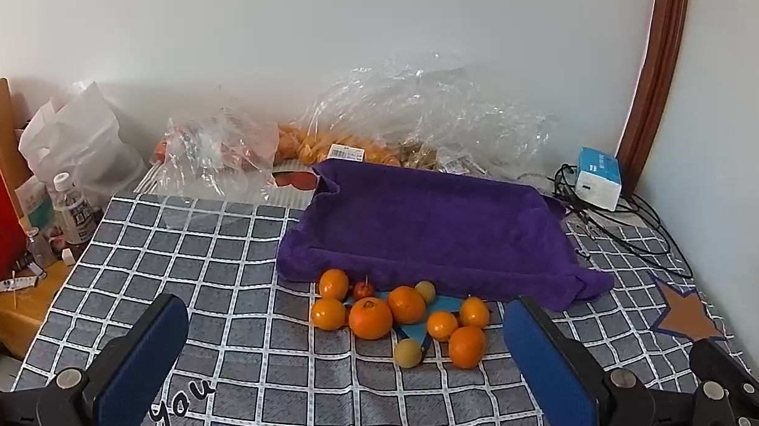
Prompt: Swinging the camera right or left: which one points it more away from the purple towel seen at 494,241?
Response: Left

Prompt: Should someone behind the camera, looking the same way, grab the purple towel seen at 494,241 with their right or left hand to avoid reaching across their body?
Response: Right

